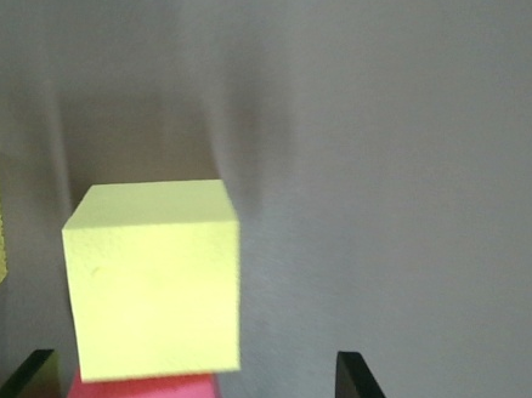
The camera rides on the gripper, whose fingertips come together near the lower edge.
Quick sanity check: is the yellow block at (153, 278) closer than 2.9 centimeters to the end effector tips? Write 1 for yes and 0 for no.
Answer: 0
